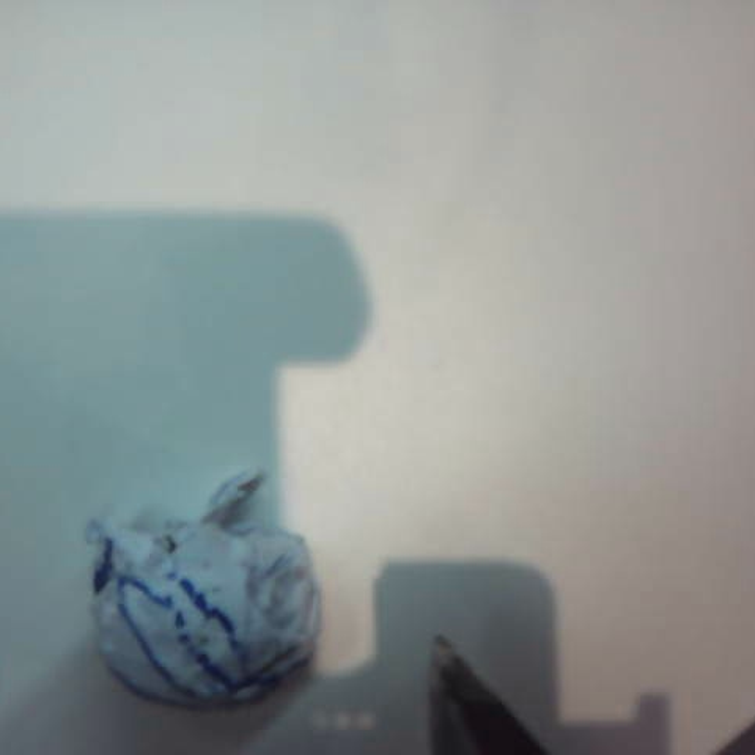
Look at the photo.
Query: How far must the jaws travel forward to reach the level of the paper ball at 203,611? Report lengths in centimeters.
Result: Approx. 1 centimeter
